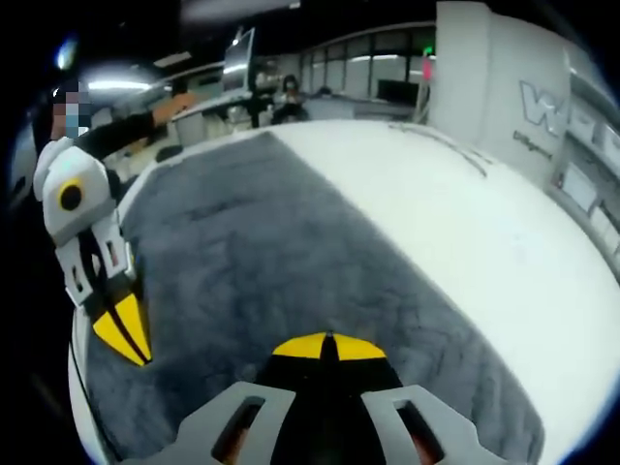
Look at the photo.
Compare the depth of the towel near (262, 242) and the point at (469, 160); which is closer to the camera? The towel near (262, 242), by the look of it.
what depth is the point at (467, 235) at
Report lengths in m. Approximately 0.205 m.
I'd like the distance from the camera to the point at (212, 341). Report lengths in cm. Somewhere near 11.2 cm.
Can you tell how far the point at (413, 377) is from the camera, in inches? The camera is 3.8 in from the point at (413, 377).
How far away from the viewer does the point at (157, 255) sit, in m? Approximately 0.167 m.
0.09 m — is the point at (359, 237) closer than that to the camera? no
